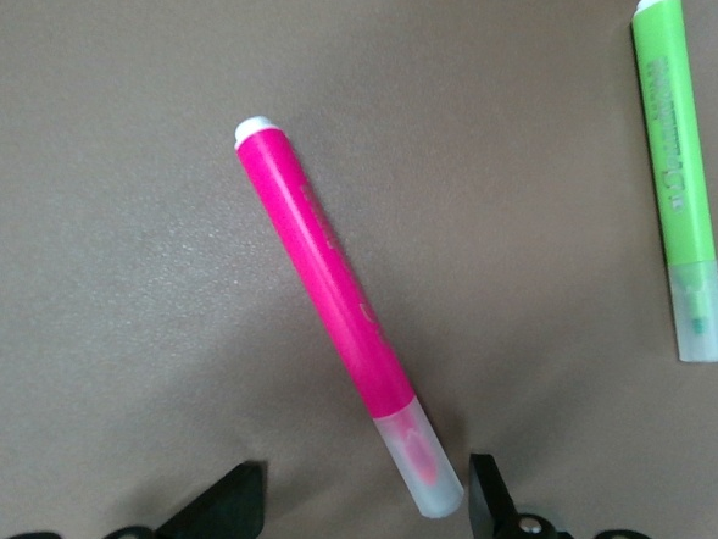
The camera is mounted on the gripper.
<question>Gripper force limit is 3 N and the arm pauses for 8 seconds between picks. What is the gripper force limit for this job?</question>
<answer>3 N</answer>
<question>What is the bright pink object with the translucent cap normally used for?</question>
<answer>It is normally used for marking or highlighting text.</answer>
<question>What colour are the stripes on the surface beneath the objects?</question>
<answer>The surface has no stripes; it is a plain greyish brown.</answer>
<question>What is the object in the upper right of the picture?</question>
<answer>A green highlighter marker</answer>
